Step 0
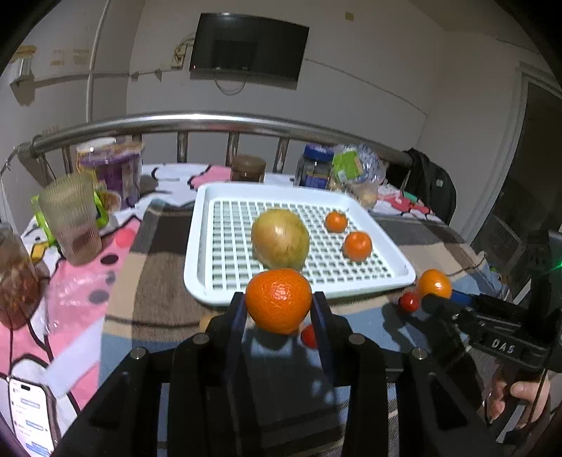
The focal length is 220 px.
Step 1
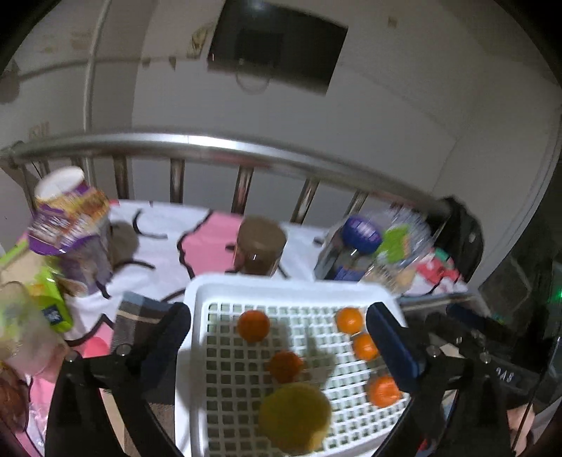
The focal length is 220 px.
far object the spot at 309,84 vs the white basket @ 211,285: The spot at 309,84
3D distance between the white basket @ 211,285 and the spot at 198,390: 13 centimeters
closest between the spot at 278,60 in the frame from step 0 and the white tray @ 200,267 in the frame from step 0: The white tray @ 200,267 in the frame from step 0
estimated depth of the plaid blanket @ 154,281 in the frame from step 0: 22 centimeters
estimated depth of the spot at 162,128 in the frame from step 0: 45 centimeters
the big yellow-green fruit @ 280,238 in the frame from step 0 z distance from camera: 23 centimeters
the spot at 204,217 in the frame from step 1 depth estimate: 40 centimeters
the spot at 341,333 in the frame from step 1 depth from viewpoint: 28 centimeters
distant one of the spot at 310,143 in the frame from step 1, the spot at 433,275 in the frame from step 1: The spot at 310,143 in the frame from step 1
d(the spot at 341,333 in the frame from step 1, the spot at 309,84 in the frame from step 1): 141 centimeters
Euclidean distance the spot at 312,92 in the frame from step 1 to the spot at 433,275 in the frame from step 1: 127 centimeters
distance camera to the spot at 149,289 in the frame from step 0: 21 centimeters
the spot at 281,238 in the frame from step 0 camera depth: 23 centimeters
